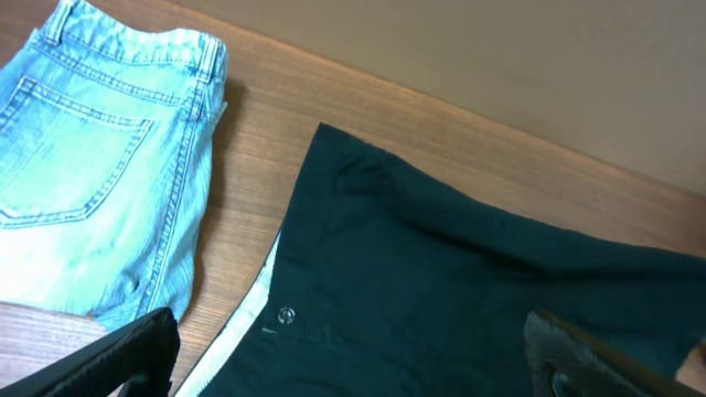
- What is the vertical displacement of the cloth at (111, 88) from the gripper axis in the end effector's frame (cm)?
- Around 1.6 cm up, I think.
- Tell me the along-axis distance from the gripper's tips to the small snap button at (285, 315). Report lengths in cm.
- It's 18.6 cm.
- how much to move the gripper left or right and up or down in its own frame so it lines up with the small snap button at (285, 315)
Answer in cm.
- Move the gripper 6.5 cm left and 17.8 cm down.
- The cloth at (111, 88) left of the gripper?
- Yes.
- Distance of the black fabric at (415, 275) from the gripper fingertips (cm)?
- Looks like 30.6 cm.
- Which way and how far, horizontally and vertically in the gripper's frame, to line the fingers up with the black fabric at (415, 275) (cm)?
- The alignment correction needed for the black fabric at (415, 275) in the end effector's frame is 6.7 cm right and 17.3 cm down.
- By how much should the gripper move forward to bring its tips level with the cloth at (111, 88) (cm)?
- Estimated 29.5 cm.
